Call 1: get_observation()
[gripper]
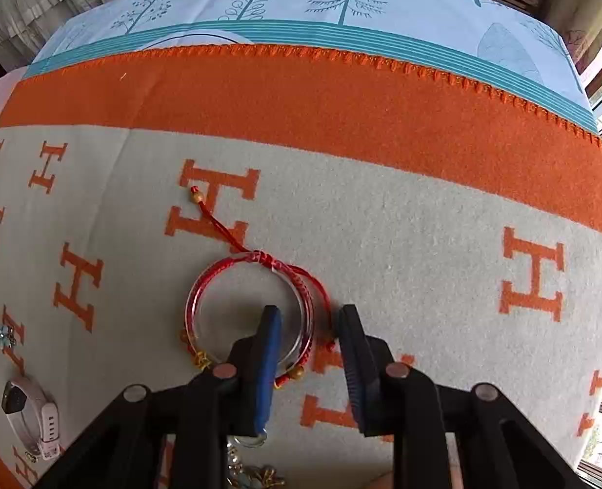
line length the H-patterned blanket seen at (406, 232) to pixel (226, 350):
10 centimetres
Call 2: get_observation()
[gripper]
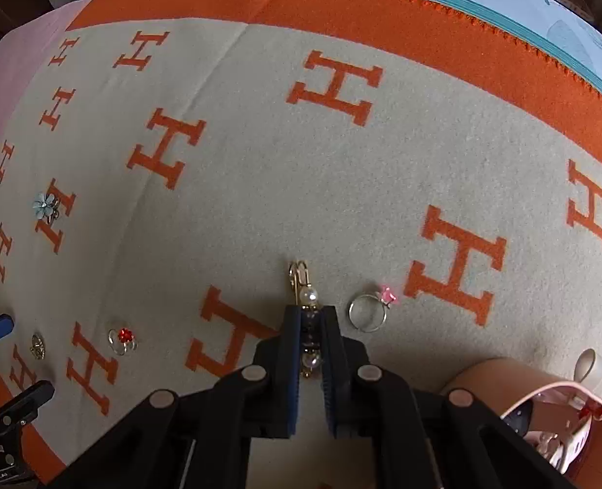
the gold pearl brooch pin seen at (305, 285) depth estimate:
13 centimetres
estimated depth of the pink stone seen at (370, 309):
13 centimetres
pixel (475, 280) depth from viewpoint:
12 centimetres
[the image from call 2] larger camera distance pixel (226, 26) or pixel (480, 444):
pixel (226, 26)
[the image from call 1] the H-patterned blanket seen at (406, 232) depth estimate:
13 centimetres
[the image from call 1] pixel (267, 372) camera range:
8 centimetres
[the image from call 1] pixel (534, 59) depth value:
15 centimetres
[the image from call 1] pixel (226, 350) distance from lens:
13 centimetres
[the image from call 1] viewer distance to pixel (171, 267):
14 centimetres
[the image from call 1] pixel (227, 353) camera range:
13 centimetres
